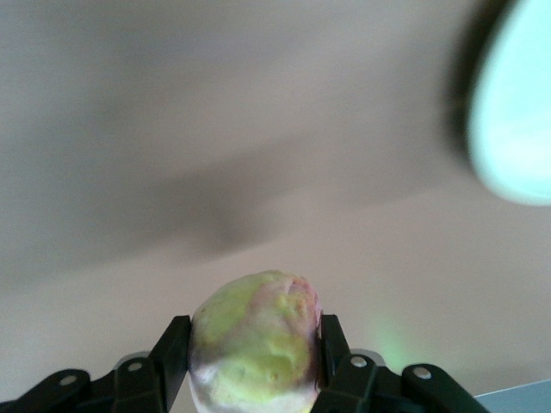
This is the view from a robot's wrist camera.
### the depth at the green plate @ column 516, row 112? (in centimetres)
23.6 centimetres.

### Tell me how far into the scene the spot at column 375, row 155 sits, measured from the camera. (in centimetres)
24.8 centimetres.

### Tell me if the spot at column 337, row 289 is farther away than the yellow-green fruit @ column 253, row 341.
Yes.

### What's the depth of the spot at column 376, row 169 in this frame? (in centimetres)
25.7 centimetres.

